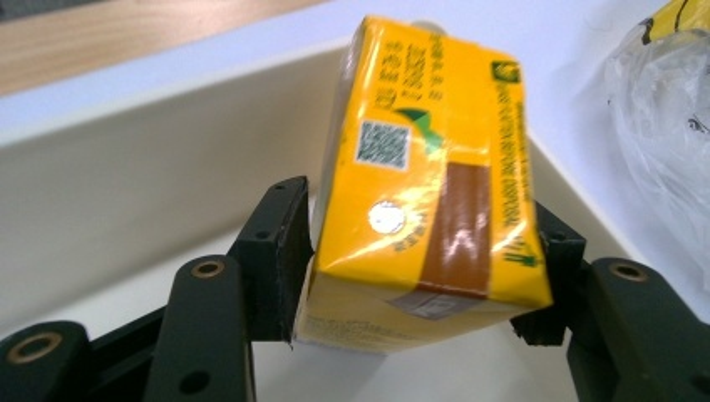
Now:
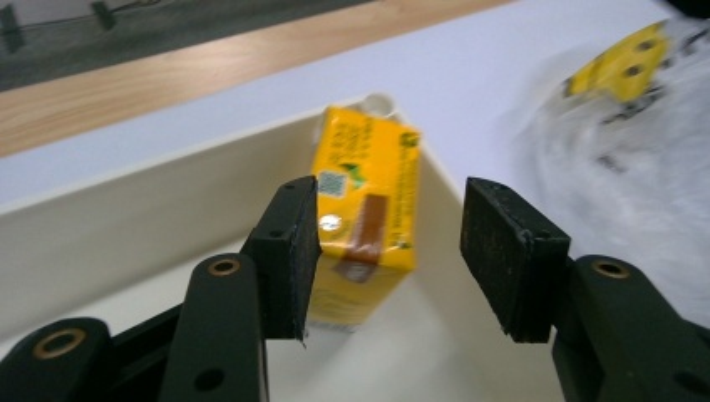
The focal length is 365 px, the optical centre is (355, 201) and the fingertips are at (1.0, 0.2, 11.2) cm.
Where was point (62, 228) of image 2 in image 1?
out of view
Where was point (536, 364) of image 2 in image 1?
out of view
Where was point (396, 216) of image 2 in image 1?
[505, 205]
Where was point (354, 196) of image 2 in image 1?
[425, 168]
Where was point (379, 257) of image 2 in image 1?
[485, 283]
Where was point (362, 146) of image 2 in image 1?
[431, 80]
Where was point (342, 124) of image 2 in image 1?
[393, 43]
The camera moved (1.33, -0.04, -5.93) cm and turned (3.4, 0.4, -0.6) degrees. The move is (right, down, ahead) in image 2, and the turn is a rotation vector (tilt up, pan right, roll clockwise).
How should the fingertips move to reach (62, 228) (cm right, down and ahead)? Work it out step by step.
Same point in image 1: out of view, so can't triangulate
Depth by eye ≈ 15.3 cm
Right of the camera = (x − centre x) × depth / focal length = (62 − 355) × 15.3 / 365 = -12.3 cm
Down from the camera = (y − centre y) × depth / focal length = (228 − 201) × 15.3 / 365 = 1.1 cm
Offset = (right, down, depth) − fingertips = (-12.3, 1.1, 15.3) − (1.0, 0.2, 11.2) = (-13.3, 0.9, 4.1) cm
Between the fingers? no
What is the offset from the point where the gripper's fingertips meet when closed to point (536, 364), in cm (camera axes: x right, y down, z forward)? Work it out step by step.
Same point in image 1: out of view, so can't triangulate
Depth by eye ≈ 16.5 cm
Right of the camera = (x − centre x) × depth / focal length = (536 − 355) × 16.5 / 365 = 8.2 cm
Down from the camera = (y − centre y) × depth / focal length = (364 − 201) × 16.5 / 365 = 7.4 cm
Offset = (right, down, depth) − fingertips = (8.2, 7.4, 16.5) − (1.0, 0.2, 11.2) = (7.2, 7.2, 5.3) cm
Between the fingers? no
